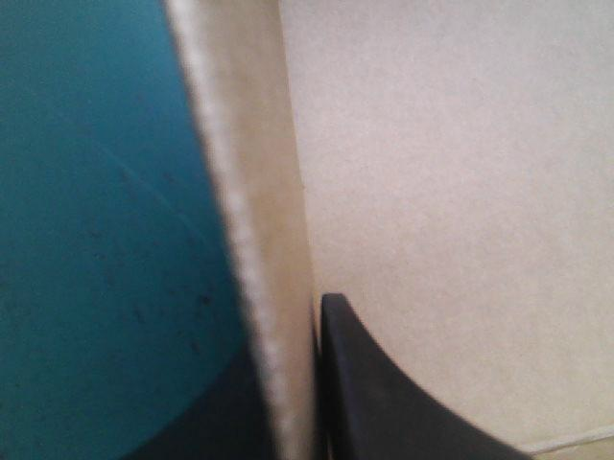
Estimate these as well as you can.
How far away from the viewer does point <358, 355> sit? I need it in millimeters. Roughly 87 millimeters from the viewpoint.
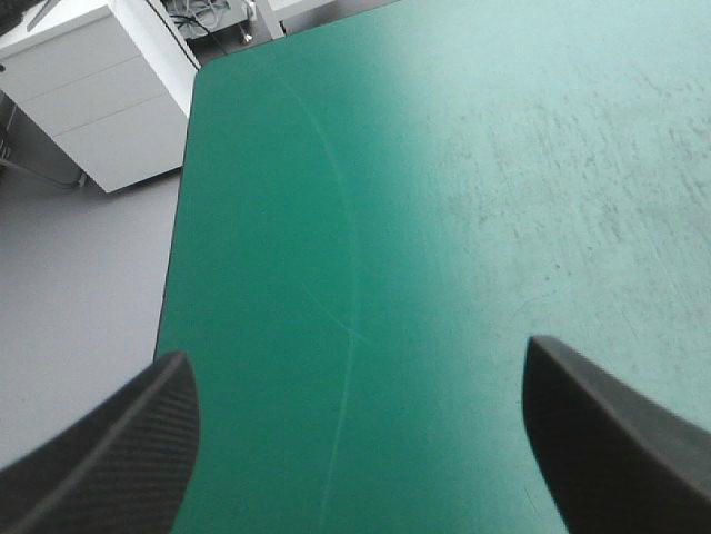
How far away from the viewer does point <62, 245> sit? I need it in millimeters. Roughly 1981 millimeters from the viewpoint.
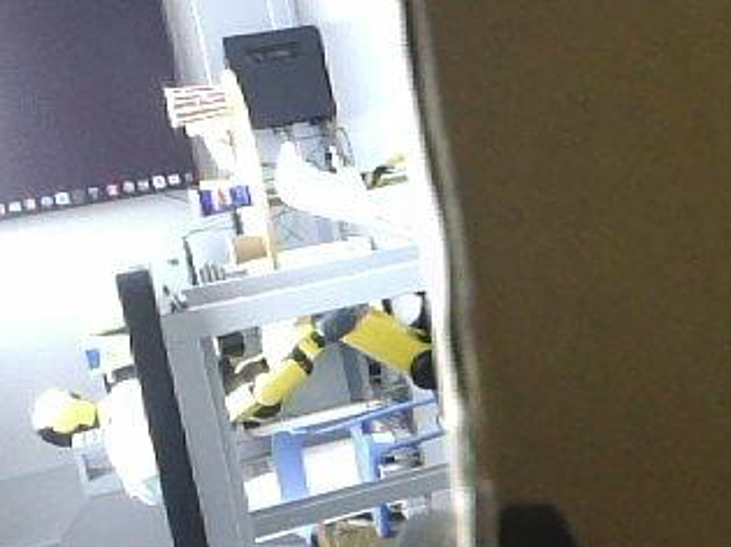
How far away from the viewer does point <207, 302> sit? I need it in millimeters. Roughly 1929 millimeters from the viewpoint.
